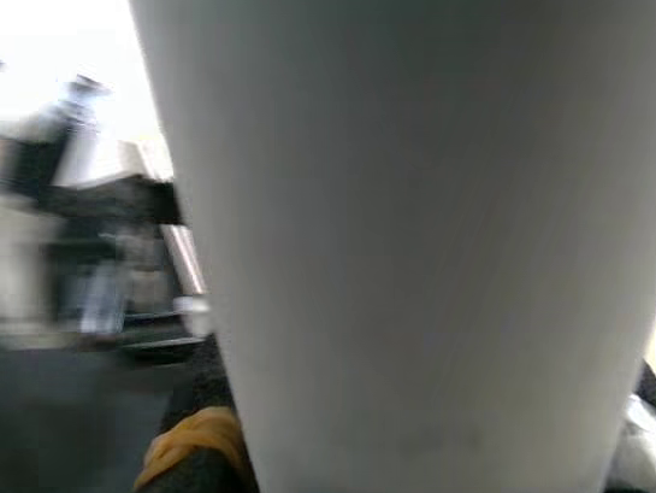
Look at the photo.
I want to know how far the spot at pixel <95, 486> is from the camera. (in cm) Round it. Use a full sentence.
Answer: The depth of the spot at pixel <95, 486> is 22 cm.
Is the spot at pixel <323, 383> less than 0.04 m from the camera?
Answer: No.
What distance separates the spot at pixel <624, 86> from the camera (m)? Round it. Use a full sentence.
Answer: Looking through the camera, the spot at pixel <624, 86> is about 0.04 m away.
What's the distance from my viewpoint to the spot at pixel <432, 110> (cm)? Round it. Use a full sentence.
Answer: The spot at pixel <432, 110> sits 4 cm from the camera.
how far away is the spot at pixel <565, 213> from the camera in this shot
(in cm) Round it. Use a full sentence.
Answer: The distance from the camera to the spot at pixel <565, 213> is 4 cm.
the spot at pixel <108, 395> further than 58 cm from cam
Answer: No.
